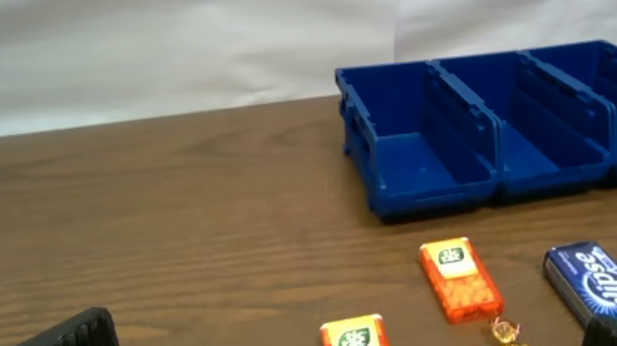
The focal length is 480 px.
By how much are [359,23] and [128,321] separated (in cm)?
41.3

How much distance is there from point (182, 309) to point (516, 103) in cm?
38.3

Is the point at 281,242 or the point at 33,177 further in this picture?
the point at 33,177

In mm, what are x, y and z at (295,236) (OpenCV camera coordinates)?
(-10, 51, 393)

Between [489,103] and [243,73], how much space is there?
293 millimetres

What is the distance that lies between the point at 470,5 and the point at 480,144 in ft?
0.917

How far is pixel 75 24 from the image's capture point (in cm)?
54.9

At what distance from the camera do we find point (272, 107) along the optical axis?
610 millimetres

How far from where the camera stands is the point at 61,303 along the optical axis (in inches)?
13.89

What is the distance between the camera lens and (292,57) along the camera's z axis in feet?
1.937

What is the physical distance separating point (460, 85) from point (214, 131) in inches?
11.37

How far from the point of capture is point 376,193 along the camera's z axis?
0.377 meters

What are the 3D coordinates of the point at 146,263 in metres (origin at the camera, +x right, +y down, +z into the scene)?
(-0.125, 0.070, 0.382)

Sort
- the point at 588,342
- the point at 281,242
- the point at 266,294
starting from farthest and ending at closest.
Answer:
the point at 281,242 > the point at 266,294 > the point at 588,342

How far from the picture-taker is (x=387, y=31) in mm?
585

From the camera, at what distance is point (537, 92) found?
0.456 metres

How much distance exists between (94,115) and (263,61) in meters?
0.219

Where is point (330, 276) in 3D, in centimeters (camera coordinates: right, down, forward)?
(1.7, 7.5, 35.0)

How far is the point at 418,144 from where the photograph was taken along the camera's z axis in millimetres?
493

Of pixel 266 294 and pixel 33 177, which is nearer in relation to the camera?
pixel 266 294

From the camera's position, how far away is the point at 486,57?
486 millimetres

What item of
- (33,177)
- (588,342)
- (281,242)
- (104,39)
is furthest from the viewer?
(104,39)

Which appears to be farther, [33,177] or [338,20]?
[338,20]
